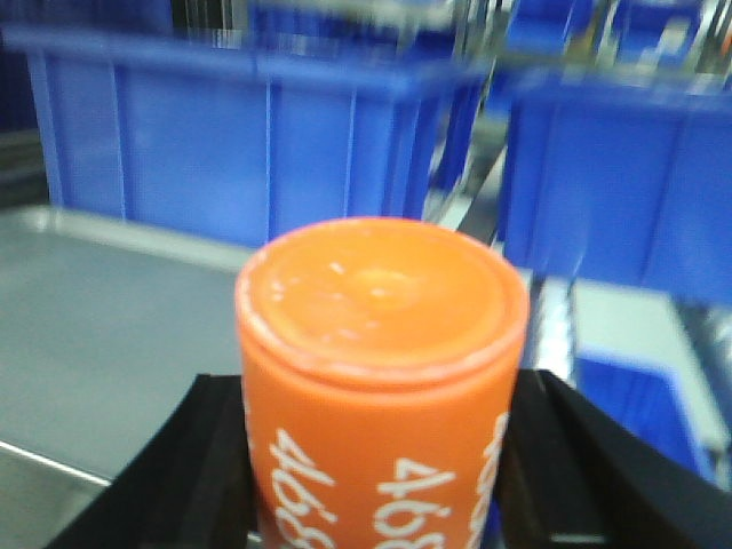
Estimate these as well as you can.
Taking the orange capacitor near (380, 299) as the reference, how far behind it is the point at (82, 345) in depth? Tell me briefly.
25.5 centimeters, approximately.
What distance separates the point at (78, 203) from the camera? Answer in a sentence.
Its depth is about 50.2 centimeters.
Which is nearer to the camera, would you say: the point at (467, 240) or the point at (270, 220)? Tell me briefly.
Should be the point at (467, 240).
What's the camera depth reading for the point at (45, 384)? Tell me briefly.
Roughly 30.3 centimeters.
